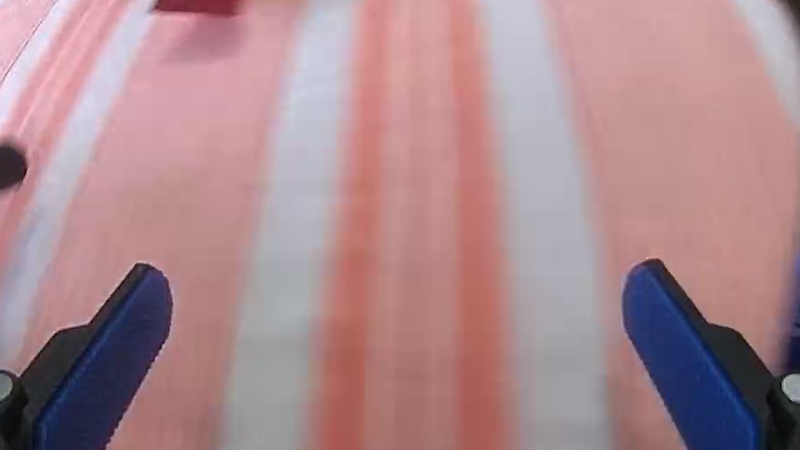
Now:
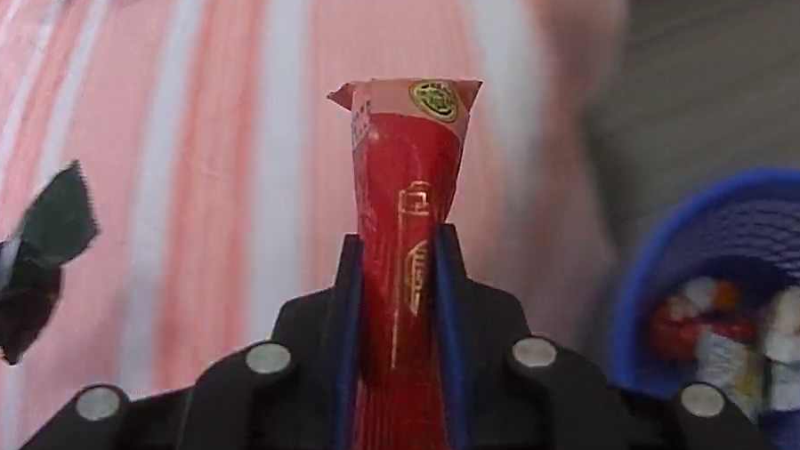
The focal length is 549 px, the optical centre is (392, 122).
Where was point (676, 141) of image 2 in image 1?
hidden
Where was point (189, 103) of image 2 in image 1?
[363, 28]
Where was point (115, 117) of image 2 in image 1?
[230, 33]
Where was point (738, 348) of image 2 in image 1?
hidden
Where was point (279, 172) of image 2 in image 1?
[533, 119]
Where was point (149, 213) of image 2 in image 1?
[302, 152]
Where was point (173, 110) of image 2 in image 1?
[337, 33]
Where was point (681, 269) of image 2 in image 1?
hidden
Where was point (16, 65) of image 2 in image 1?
out of view
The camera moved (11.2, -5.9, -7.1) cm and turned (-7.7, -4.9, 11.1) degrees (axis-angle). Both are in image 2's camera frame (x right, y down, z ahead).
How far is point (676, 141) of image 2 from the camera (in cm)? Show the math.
Match in image 1: hidden, so can't triangulate
Depth ≈ 64.5 cm
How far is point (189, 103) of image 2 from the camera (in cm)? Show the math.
Match in image 1: (363, 28)
Lens distortion: too large to triangulate
Depth ≈ 29.6 cm
